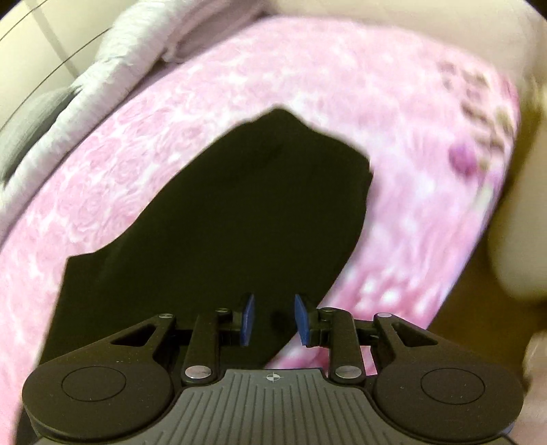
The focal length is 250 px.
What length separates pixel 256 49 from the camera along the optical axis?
0.534 metres

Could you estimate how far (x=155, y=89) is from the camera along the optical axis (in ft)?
1.875

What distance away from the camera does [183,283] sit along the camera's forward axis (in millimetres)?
227

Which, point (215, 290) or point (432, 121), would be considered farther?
point (432, 121)

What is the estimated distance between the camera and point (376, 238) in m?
0.226

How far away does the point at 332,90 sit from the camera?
36.2 centimetres

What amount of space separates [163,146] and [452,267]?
47.4 centimetres

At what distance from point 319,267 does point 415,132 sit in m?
0.226

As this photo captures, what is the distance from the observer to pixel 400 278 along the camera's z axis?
20.5cm

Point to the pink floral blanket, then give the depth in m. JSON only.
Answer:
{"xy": [393, 130], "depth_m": 0.285}

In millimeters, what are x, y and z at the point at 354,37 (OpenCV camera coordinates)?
(190, -482, 454)

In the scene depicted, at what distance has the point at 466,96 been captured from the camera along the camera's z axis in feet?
0.916

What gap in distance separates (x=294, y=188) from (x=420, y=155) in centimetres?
16.7

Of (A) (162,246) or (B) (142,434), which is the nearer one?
(B) (142,434)

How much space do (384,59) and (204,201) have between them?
445 mm

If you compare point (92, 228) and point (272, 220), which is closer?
point (272, 220)

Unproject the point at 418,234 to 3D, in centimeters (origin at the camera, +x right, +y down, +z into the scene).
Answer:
(13.8, -0.1, 21.8)

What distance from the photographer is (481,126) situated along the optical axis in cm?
24.8
